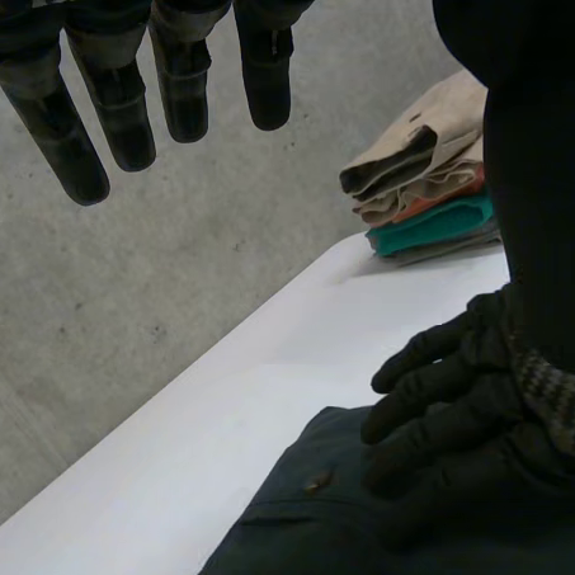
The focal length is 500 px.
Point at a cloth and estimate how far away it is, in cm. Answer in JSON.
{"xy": [458, 216], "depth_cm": 58.6}
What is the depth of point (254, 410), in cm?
52.3
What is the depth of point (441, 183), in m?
0.56
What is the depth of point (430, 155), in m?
0.53
